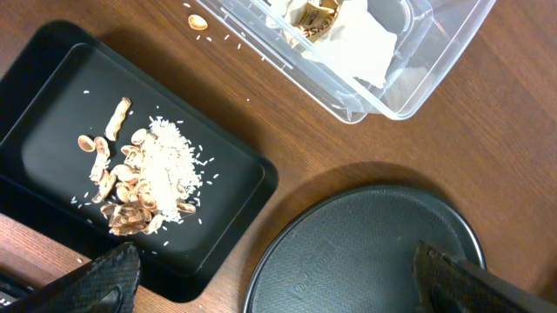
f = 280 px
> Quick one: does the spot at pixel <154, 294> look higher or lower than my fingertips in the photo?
Lower
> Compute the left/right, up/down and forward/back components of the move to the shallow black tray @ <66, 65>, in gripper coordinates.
22.4 cm left, 2.9 cm up, 23.5 cm forward
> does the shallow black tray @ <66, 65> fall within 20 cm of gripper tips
No
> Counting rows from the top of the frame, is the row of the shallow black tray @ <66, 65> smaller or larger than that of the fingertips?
Smaller
